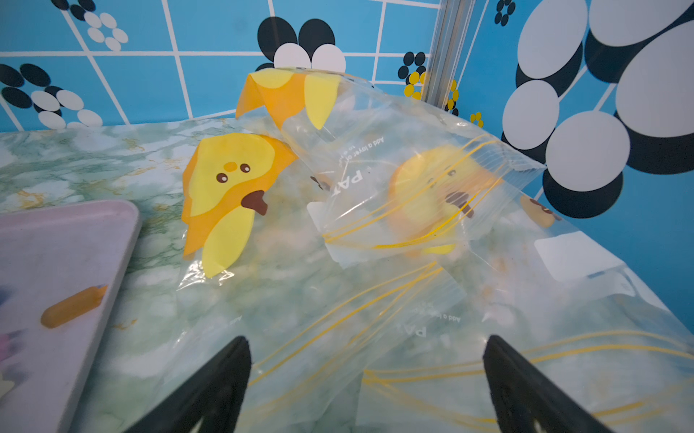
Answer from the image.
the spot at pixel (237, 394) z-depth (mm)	86
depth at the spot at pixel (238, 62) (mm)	348
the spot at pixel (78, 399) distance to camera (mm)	133
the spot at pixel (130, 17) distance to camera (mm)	283
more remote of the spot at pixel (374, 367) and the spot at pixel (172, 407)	spot at pixel (374, 367)
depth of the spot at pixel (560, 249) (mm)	160
